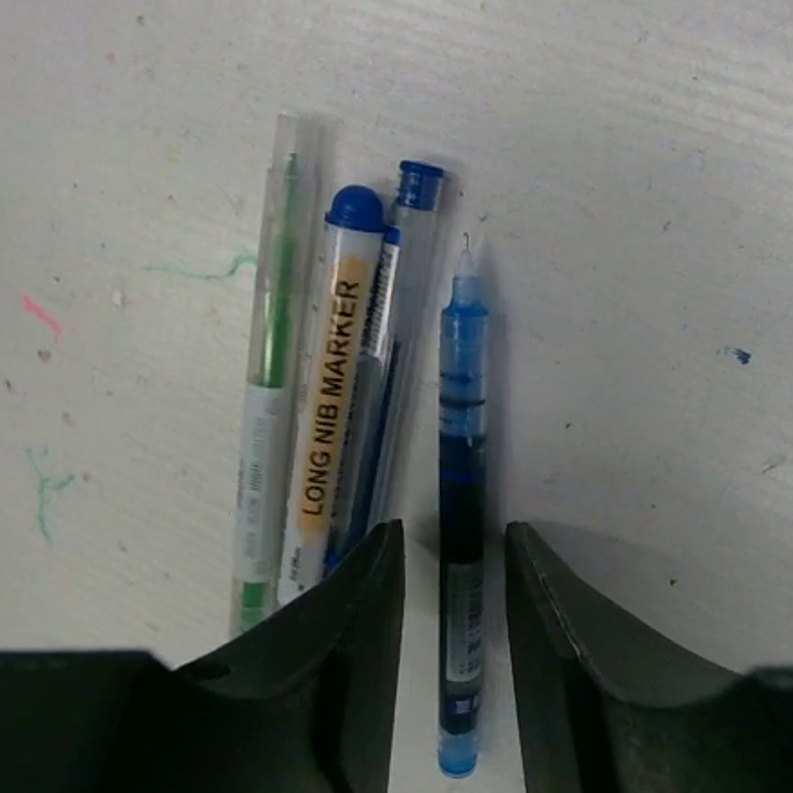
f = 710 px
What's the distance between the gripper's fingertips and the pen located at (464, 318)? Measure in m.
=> 0.042
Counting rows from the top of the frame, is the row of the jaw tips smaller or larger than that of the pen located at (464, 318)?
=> larger
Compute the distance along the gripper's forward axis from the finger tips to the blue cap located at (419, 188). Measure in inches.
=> 1.3
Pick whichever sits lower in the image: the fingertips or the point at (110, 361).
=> the fingertips
